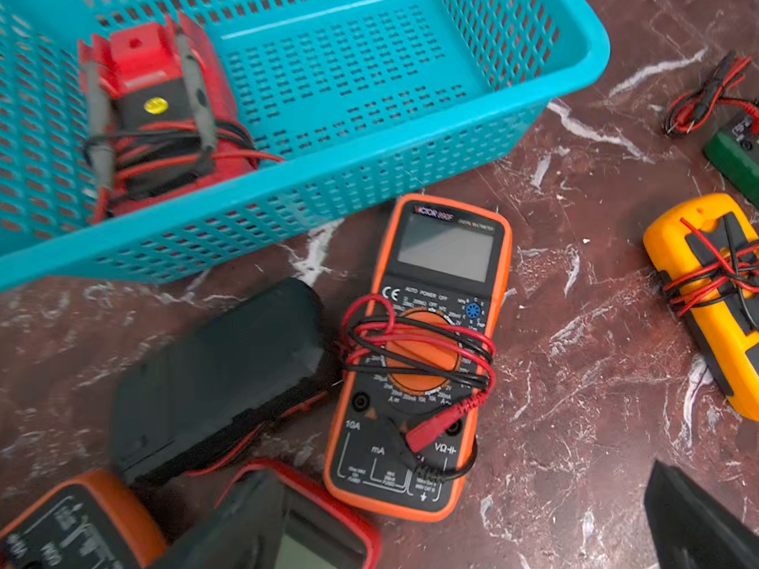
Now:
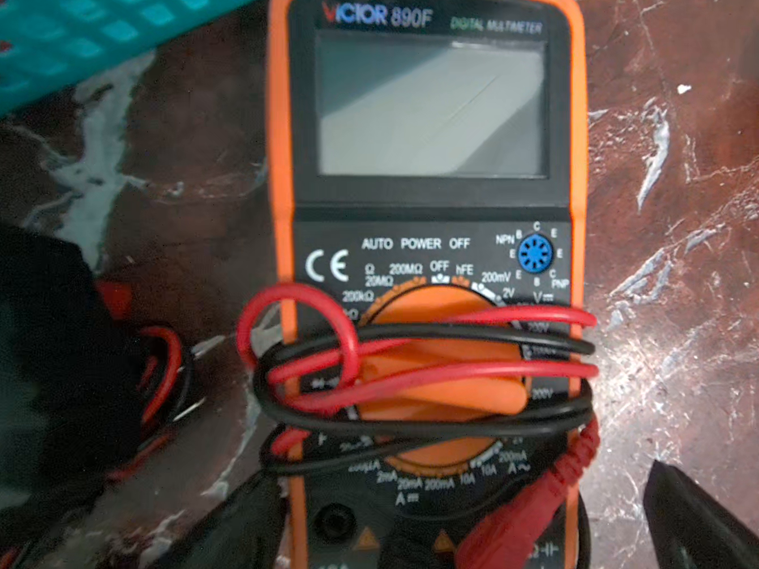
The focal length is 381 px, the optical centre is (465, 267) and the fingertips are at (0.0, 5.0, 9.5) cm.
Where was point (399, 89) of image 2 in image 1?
[434, 239]
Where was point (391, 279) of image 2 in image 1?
[413, 304]
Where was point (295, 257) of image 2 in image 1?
[379, 287]
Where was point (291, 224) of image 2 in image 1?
[382, 275]
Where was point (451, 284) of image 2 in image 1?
[435, 313]
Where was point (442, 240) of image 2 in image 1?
[436, 295]
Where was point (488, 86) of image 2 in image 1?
[469, 244]
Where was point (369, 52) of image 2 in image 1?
[427, 224]
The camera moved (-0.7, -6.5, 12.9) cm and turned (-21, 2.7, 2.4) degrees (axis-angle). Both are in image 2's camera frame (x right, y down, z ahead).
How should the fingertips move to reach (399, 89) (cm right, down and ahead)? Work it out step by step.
Match in image 1: (434, 239)
Lens distortion: small
With the camera's turn undone = (434, 239) rotated by (21, -2.7, -2.4) degrees = (407, 89)
Shift in x = 407 − 399 = 8 px, too small to triangulate
Depth ≈ 9.2 cm
Right of the camera ≈ -1.6 cm
Down from the camera ≈ -4.0 cm
Offset = (right, down, depth) − fingertips = (-1.6, -4.0, 9.2) − (0.0, 5.0, 9.5) = (-1.6, -9.0, -0.3) cm
Between the fingers? no
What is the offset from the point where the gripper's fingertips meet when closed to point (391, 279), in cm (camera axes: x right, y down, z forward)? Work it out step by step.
Match in image 1: (413, 304)
Lens distortion: small
With the camera's turn undone = (413, 304) rotated by (21, -2.7, -2.4) degrees = (391, 164)
Shift in y = 164 − 279 = -115 px
Pixels from centre = 164 − 267 = -103 px
Depth = (focal length × move down − pixels from centre × move ahead) ÷ shift = (381 × (-6.5) − (-103) × 12.9) ÷ (-115) = (-2476.5 − (-1328.7)) ÷ (-115) = -1147.8 ÷ (-115) = 10.0 cm
Right of the camera = (x − centre x) × depth ÷ focal length = (391 − 465) × 10.0 ÷ 381 = -1.9 cm
Down from the camera = (y − centre y) × depth ÷ focal length = (279 − 267) × 10.0 ÷ 381 = 0.3 cm
Offset = (right, down, depth) − fingertips = (-1.9, 0.3, 10.0) − (0.0, 5.0, 9.5) = (-1.9, -4.7, 0.5) cm
Between the fingers? no
